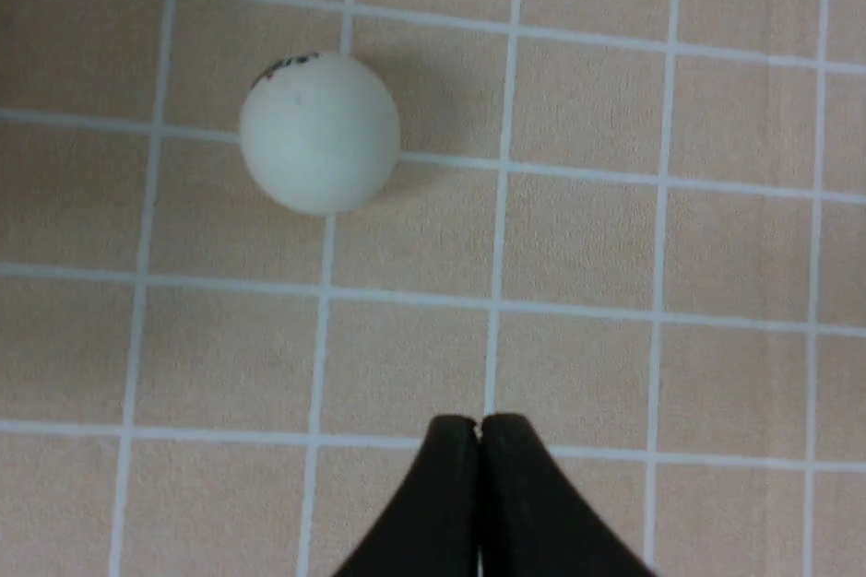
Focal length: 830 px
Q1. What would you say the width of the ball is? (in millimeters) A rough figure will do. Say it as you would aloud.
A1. thirty-eight millimetres

